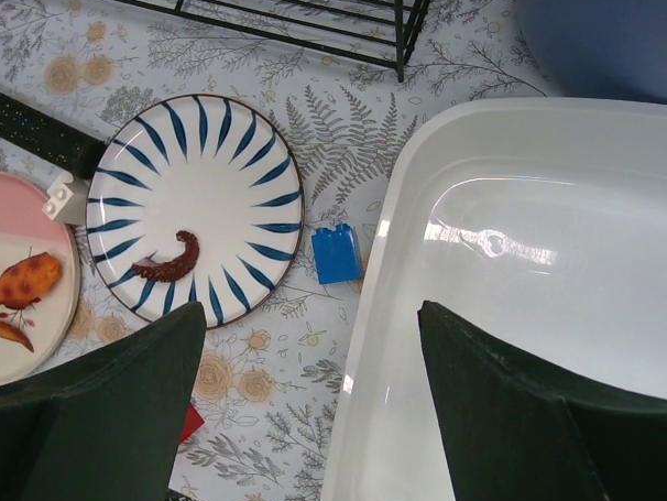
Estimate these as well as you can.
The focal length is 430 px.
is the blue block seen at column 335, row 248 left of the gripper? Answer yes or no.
No.
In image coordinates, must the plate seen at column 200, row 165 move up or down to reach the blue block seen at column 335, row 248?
Down.
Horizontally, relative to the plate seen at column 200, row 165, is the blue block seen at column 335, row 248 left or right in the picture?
Right.
